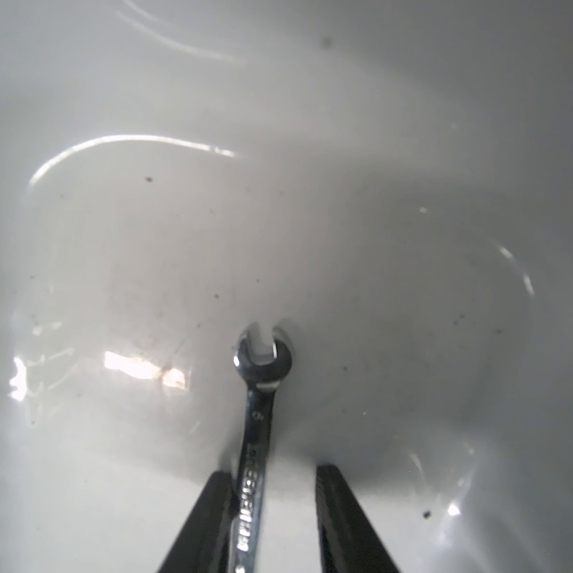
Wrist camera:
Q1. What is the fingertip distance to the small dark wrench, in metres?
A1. 0.033 metres

